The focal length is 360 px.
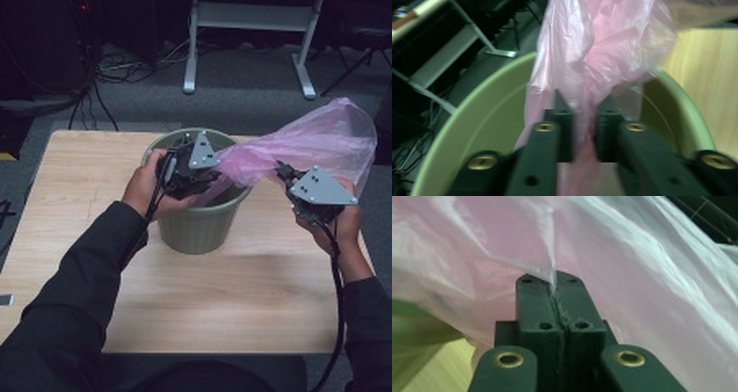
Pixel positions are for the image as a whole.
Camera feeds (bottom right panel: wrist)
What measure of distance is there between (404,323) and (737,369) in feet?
0.378

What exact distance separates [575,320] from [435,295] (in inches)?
1.82

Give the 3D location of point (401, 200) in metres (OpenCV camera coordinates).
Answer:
(-0.051, -0.029, 0.105)

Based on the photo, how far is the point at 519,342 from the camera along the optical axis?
79 mm

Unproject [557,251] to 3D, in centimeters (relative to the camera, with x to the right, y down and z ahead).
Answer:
(-0.3, -1.4, 11.6)

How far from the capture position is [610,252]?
12.2cm

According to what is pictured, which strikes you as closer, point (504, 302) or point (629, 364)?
point (629, 364)

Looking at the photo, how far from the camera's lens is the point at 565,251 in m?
0.118

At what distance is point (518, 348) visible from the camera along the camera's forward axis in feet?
0.230

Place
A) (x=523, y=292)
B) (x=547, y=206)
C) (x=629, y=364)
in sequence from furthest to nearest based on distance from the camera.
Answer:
1. (x=547, y=206)
2. (x=523, y=292)
3. (x=629, y=364)

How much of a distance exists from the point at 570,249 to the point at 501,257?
0.025 metres

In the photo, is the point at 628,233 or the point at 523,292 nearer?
the point at 523,292

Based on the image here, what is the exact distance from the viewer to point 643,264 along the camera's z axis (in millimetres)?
124

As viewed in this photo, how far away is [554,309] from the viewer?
0.291 ft

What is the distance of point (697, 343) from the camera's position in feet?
0.407

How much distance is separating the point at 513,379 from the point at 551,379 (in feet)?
0.060

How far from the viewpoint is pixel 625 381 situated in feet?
0.213
